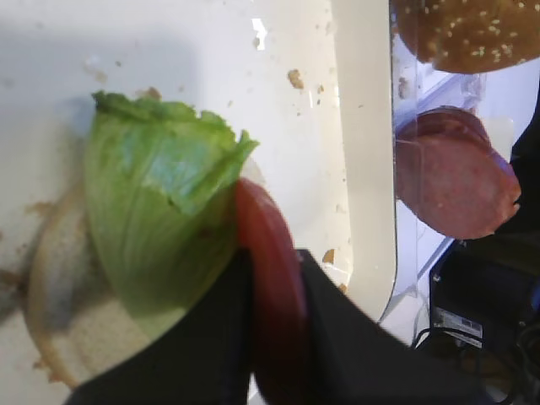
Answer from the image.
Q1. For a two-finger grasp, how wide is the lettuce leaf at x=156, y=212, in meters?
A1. Roughly 0.042 meters

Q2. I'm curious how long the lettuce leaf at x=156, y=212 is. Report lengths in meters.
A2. Roughly 0.063 meters

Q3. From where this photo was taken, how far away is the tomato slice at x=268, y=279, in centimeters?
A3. Roughly 9.5 centimeters

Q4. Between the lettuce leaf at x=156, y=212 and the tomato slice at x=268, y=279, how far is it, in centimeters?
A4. Roughly 3.5 centimeters

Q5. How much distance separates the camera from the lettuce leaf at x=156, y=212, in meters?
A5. Roughly 0.108 meters

